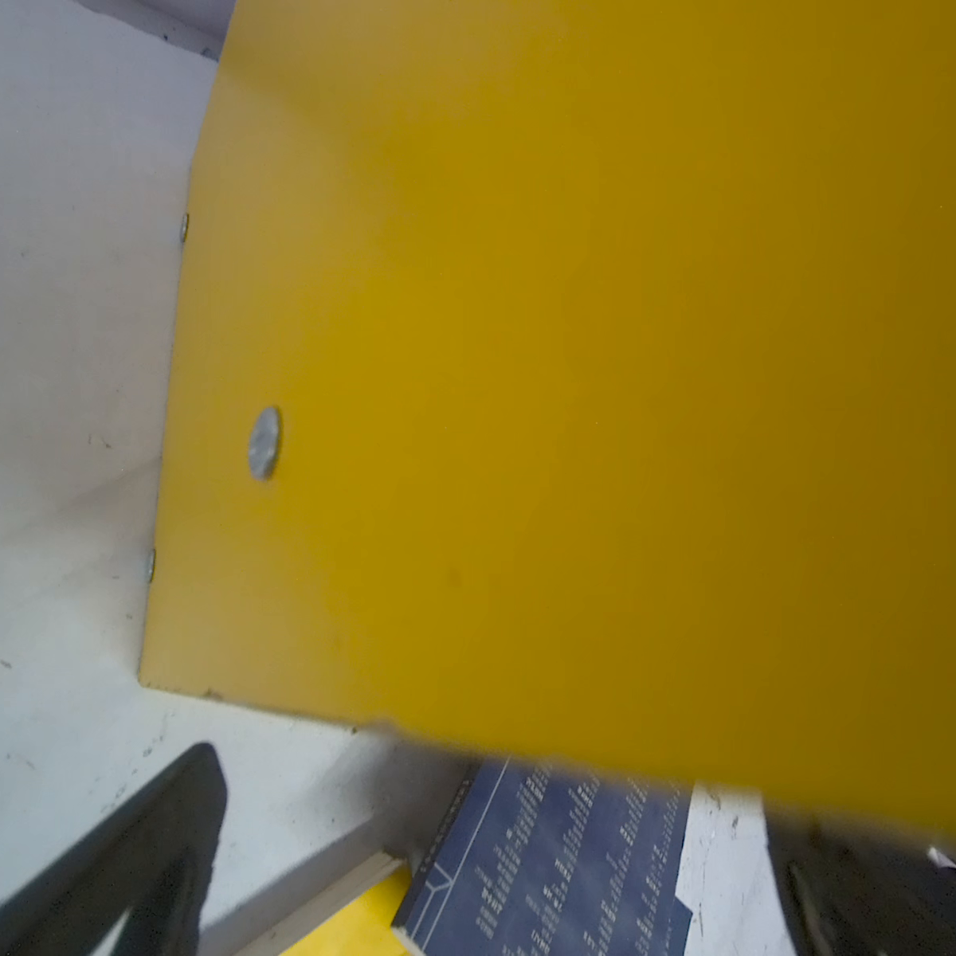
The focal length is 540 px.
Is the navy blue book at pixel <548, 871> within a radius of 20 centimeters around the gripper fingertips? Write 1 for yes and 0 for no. 1
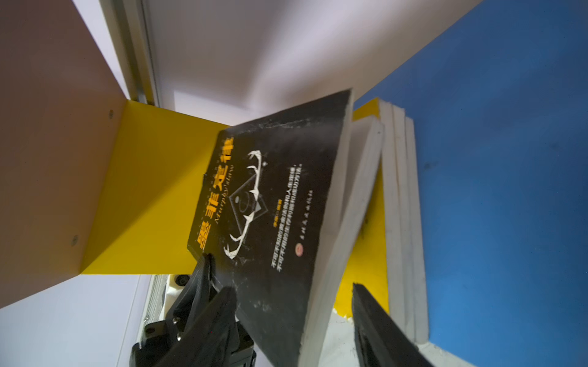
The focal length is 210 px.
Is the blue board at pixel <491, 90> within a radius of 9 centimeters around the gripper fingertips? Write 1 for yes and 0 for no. 0
